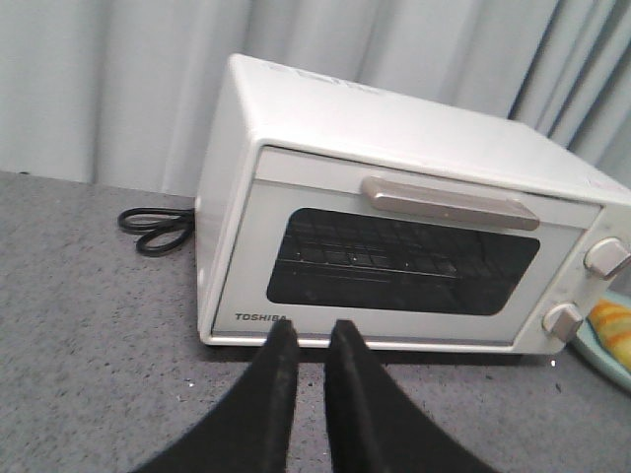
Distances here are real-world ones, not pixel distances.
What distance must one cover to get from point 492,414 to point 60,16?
55.7cm

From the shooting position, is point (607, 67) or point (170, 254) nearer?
point (170, 254)

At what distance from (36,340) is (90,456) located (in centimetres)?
10.9

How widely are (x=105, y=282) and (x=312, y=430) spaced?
0.738 feet

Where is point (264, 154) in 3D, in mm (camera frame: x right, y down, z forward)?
(-33, -40, 312)

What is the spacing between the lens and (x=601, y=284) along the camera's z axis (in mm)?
455

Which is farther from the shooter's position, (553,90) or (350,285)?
(553,90)

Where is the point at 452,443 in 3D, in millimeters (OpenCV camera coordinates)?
(19, 31, 68)

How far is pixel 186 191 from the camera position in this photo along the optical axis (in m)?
0.604

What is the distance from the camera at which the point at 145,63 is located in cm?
52.2

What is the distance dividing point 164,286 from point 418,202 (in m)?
0.262

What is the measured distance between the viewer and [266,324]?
389 millimetres

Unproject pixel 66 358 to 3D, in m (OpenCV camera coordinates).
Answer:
(-0.184, 0.104, 0.362)

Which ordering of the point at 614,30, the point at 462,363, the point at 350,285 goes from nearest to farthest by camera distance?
the point at 350,285 → the point at 462,363 → the point at 614,30

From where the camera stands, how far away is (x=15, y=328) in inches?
14.60

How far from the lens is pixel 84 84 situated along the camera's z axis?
20.31 inches

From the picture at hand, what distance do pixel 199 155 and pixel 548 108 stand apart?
1.553ft

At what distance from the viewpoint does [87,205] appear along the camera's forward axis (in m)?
0.536

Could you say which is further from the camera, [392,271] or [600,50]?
[600,50]

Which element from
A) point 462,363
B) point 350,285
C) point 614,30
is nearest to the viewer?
point 350,285

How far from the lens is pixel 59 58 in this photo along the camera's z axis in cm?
49.7

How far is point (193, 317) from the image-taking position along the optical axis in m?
0.435

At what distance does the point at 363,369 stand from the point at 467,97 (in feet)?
2.047
